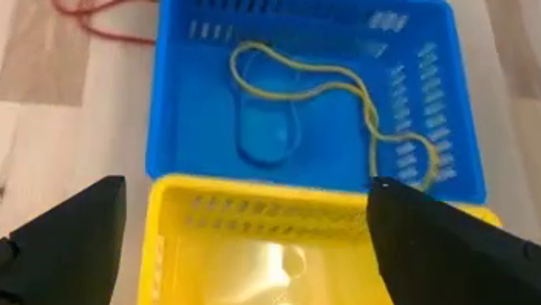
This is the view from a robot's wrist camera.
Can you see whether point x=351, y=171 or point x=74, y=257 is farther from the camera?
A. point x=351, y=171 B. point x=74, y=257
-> A
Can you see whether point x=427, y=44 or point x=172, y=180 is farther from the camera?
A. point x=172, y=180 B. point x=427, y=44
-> B
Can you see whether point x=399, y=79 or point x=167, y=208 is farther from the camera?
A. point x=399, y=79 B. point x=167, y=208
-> A
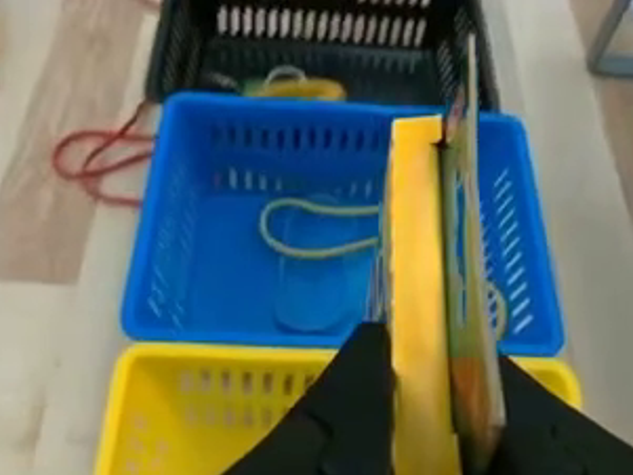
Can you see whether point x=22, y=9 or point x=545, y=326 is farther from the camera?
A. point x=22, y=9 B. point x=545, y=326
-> A
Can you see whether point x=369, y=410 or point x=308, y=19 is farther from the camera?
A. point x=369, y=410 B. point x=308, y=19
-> B
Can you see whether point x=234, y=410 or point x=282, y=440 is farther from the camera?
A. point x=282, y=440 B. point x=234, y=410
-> B
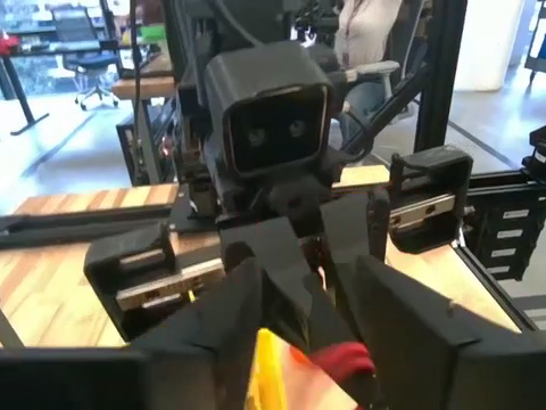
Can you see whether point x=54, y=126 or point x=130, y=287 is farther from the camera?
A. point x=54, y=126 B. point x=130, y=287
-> A
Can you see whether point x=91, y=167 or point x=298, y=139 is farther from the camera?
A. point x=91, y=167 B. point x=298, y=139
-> A
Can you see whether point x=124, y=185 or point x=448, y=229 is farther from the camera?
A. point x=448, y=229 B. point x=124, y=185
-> B
